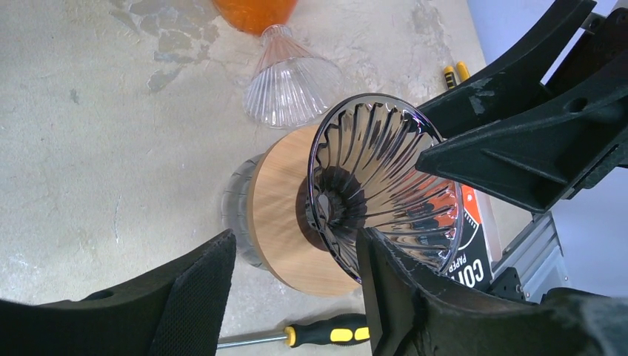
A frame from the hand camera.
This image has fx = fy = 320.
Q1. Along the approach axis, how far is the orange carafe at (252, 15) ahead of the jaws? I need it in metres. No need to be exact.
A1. 0.24

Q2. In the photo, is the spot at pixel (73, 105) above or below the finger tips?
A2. above

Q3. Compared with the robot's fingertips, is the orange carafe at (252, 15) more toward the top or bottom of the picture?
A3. top

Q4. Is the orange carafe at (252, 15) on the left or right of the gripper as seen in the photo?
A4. left

